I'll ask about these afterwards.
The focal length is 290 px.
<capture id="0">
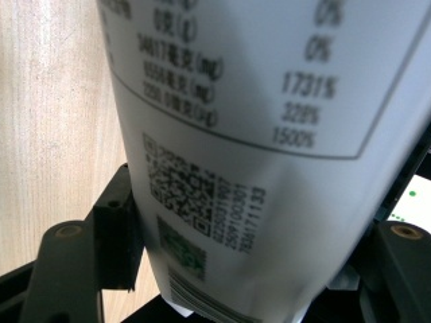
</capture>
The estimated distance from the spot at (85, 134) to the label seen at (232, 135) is 0.169m.
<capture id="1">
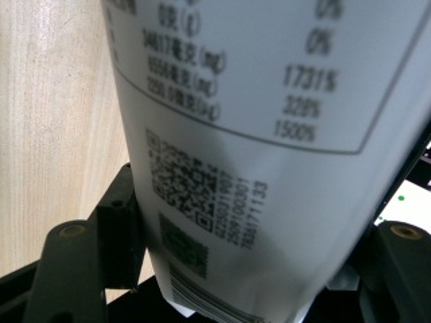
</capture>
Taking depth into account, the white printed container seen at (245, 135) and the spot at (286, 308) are 0.056m apart.
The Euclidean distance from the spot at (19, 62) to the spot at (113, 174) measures 0.115m.
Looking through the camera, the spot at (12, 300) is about 0.061m away.
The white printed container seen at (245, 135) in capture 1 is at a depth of 0.049m.
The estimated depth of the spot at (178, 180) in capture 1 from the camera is 0.061m.
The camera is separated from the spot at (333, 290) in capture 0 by 0.081m.
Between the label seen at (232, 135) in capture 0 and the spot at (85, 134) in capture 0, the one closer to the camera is the label seen at (232, 135) in capture 0.
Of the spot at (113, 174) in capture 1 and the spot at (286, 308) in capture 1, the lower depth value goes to the spot at (286, 308) in capture 1.
